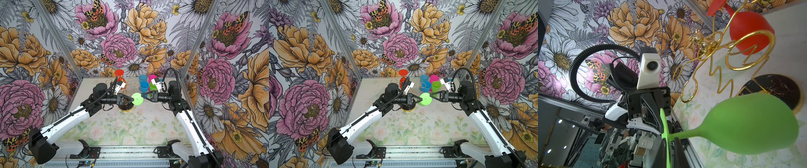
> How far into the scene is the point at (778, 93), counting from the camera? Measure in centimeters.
Approx. 28.6 cm
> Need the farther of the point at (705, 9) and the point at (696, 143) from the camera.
The point at (705, 9)
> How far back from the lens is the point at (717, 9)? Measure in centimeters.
Approx. 21.6 cm
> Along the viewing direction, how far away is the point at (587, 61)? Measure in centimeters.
Approx. 63.5 cm
